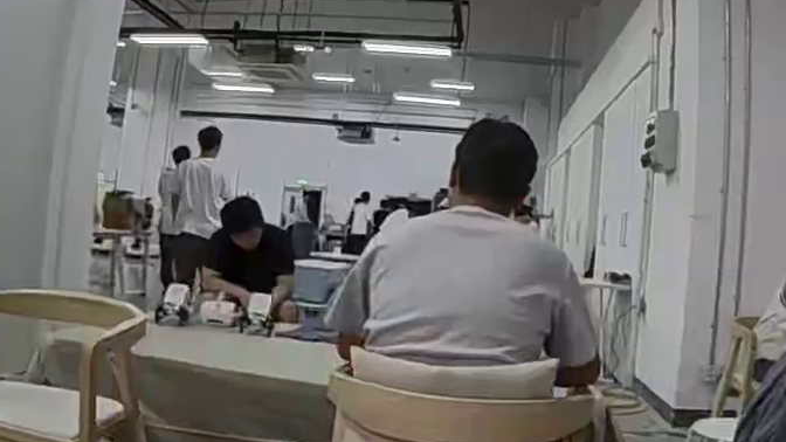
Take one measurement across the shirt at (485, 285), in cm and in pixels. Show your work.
True size ≈ 51.1 cm
Edges: (343, 284), (581, 286)
Size in pixels = √((581 - 343)² + (286 - 284)²) = 238 px
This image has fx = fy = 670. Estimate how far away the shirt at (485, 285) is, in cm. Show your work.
Depth = focal length × true size / size in pixels = 670 × 51.1 / 238 = 143.9 cm
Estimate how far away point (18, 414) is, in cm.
139.8
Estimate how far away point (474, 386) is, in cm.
117.5
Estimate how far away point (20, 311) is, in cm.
171.0
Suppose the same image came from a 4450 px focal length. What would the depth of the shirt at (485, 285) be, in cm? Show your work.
Depth = focal length × true size / size in pixels = 4450 × 51.1 / 238 = 955.4 cm
